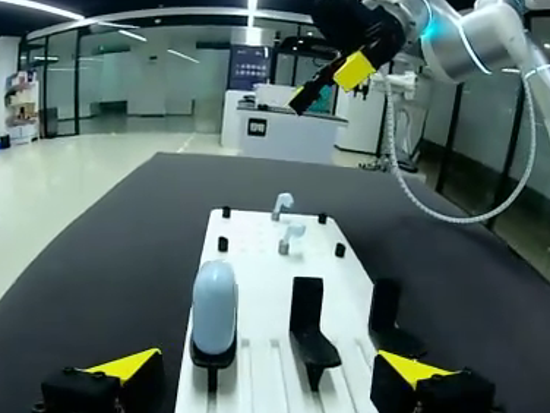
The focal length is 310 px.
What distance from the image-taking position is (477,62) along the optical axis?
0.349m

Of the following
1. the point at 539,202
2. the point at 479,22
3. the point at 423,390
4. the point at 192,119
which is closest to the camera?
the point at 423,390

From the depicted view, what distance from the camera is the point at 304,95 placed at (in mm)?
357

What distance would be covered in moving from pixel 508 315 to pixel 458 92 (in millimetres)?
3748

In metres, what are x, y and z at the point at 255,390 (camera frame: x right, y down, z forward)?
(-0.012, 0.103, 0.151)

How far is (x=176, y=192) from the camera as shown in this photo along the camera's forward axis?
0.476 metres

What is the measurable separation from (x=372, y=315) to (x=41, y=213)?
8.176ft

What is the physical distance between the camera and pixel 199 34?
4.373 metres

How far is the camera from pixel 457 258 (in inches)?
13.89

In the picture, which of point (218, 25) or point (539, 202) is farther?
point (218, 25)

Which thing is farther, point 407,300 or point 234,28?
point 234,28

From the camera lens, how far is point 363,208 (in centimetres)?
49.2

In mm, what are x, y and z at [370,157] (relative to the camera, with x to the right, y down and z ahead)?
(1430, -759, 4456)

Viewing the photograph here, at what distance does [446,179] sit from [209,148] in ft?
9.597

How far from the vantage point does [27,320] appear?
17.3 centimetres

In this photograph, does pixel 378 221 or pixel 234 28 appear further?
pixel 234 28

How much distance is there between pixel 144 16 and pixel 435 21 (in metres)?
5.280

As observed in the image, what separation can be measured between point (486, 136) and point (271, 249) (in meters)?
3.355

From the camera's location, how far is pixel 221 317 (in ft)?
0.484

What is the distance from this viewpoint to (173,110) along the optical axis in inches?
184.96

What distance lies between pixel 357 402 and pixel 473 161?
11.602 ft

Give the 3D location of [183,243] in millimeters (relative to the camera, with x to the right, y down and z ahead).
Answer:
(-98, 39, 320)

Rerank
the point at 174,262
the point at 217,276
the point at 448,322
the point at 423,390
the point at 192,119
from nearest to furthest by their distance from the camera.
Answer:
1. the point at 423,390
2. the point at 217,276
3. the point at 448,322
4. the point at 174,262
5. the point at 192,119
